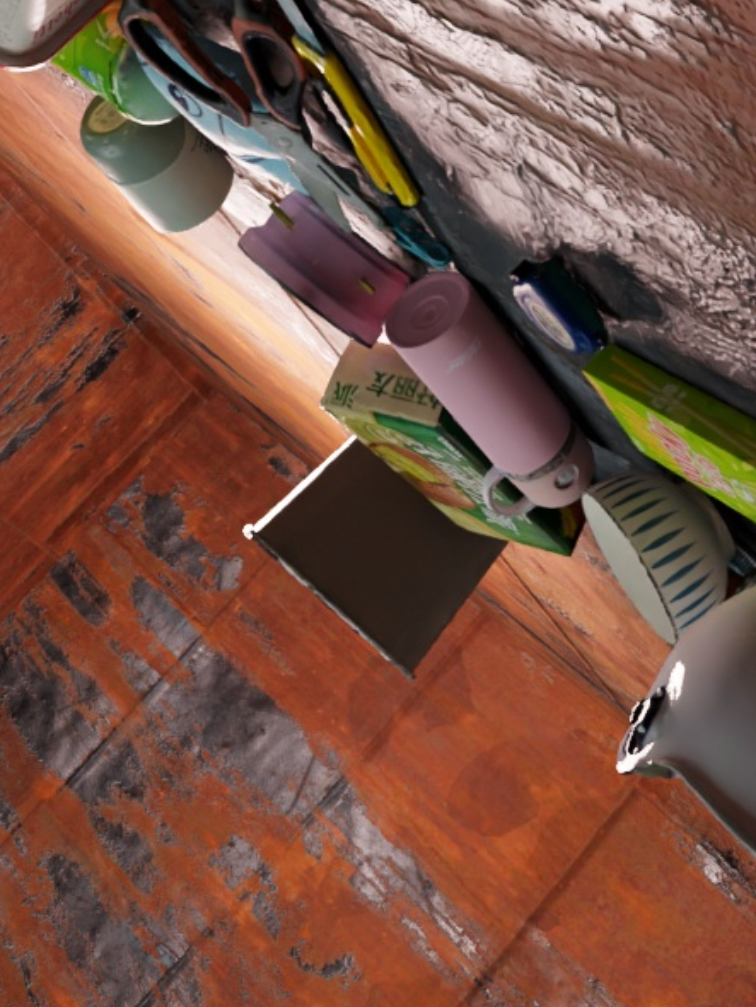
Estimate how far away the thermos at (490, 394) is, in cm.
106.9
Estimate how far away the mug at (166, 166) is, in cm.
124.1
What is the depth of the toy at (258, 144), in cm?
97.2
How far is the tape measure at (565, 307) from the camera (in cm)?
84.7
